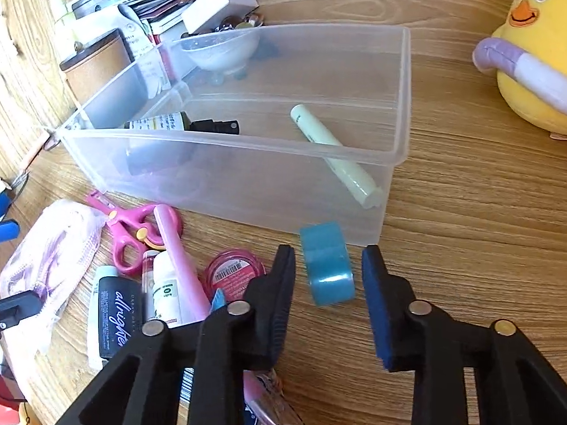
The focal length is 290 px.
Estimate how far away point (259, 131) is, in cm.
24.1
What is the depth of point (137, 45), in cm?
27.9
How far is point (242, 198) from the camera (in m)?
0.151
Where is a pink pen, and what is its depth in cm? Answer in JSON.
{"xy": [191, 293], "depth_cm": 11.5}
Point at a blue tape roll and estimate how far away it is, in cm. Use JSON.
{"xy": [324, 247], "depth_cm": 12.1}
